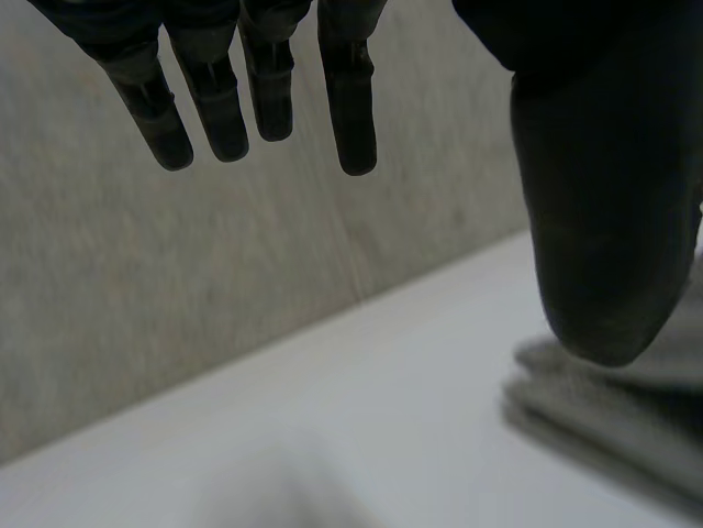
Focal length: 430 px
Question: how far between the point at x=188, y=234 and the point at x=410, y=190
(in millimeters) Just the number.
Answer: 346

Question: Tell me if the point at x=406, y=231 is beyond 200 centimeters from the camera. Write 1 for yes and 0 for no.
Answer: 0

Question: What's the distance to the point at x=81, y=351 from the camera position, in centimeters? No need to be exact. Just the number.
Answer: 54

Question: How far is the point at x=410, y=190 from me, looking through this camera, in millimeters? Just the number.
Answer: 699

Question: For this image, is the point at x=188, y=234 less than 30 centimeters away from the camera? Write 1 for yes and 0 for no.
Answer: 0

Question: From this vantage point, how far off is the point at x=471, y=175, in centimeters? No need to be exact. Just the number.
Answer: 74

